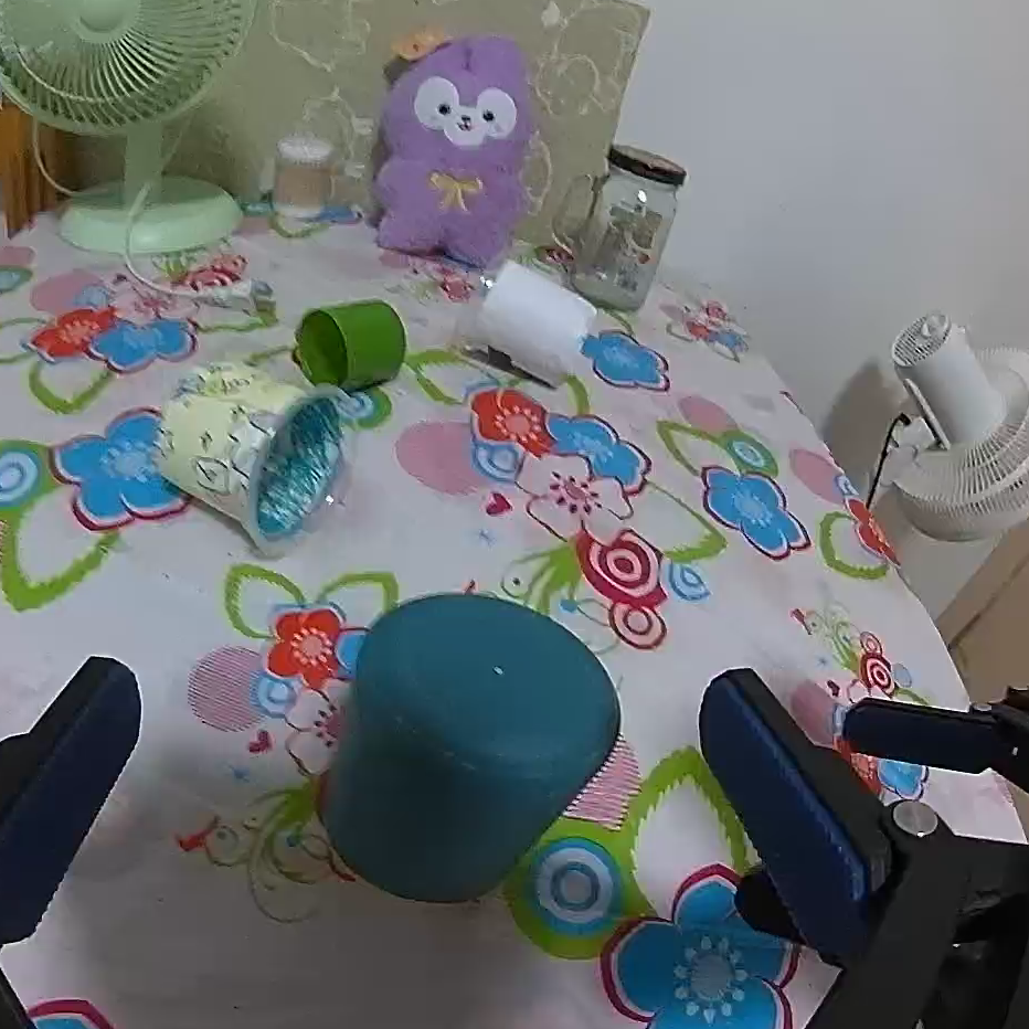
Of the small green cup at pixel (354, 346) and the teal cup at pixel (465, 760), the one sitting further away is the small green cup.
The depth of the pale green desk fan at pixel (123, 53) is 38.0 cm.
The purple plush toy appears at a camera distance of 54.3 cm.
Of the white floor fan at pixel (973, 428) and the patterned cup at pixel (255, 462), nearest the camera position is the patterned cup.
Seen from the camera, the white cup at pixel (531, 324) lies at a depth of 43.0 cm.
